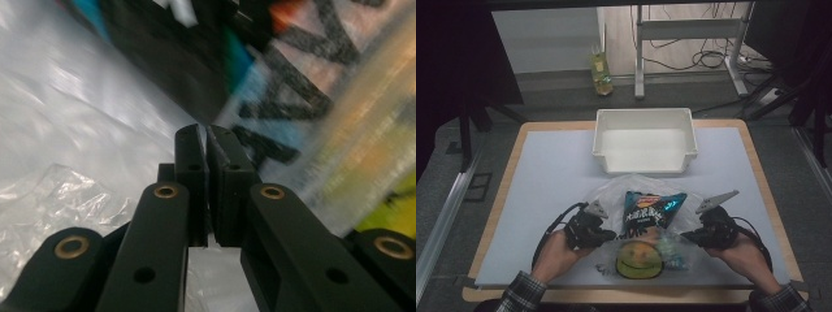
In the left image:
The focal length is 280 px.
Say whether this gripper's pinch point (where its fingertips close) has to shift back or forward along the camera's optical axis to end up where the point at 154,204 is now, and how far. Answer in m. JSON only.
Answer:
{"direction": "back", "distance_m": 0.043}

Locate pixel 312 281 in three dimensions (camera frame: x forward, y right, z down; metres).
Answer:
(0.048, 0.017, 0.021)

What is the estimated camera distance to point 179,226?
0.201 ft

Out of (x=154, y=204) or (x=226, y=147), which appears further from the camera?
(x=226, y=147)

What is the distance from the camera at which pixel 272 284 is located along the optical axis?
0.068 m

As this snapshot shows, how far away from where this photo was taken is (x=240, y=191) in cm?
8.1

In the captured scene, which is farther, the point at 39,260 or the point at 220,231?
the point at 220,231

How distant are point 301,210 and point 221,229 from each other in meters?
0.025

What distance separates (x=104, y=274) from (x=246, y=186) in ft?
0.143

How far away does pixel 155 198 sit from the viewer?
0.072 metres

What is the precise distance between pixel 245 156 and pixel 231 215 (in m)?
0.019

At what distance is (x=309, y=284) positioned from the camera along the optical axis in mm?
47

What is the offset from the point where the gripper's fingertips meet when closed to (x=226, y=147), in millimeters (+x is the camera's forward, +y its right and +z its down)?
(-17, 6, -5)

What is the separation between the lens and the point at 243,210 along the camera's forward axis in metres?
0.082

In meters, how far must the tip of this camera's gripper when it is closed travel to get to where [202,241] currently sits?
0.036

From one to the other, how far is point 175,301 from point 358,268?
32 mm

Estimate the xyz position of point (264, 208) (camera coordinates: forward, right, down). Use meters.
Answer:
(0.068, 0.013, 0.012)

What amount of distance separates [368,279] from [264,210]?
0.024m

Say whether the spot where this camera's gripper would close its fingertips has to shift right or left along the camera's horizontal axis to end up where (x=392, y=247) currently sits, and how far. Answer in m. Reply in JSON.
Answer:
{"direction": "right", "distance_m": 0.039}

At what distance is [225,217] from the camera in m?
0.083

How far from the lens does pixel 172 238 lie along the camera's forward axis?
57mm

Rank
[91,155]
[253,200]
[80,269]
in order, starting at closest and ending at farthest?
[80,269] → [253,200] → [91,155]

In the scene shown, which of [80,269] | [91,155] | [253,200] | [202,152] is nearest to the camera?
[80,269]

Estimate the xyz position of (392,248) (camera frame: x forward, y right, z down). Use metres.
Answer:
(0.062, 0.038, 0.020)

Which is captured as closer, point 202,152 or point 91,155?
point 202,152

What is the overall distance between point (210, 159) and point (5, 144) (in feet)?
0.398

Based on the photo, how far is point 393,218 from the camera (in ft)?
0.570
